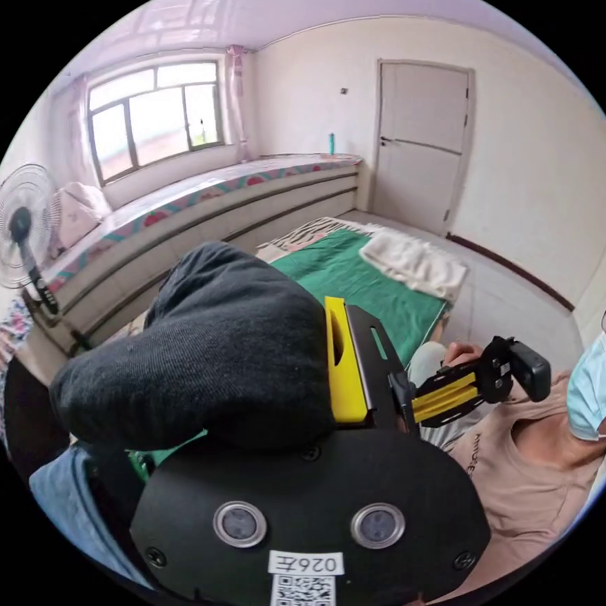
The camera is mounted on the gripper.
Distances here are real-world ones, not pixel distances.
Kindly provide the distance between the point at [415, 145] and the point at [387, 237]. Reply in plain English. The point at [415, 145] and the point at [387, 237] sit about 2.03 metres from each other.
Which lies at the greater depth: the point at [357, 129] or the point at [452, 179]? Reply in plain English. Of the point at [357, 129] and the point at [452, 179], the one farther from the camera is the point at [357, 129].
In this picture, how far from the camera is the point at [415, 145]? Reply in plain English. The z-distance from the camera to the point at [415, 145] is 1.78 metres.
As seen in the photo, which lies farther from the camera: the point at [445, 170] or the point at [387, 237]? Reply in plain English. From the camera's viewpoint, the farther of the point at [445, 170] and the point at [387, 237] is the point at [445, 170].
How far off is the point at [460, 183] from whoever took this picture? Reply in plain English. The point at [460, 183] is at a depth of 1.68 metres.
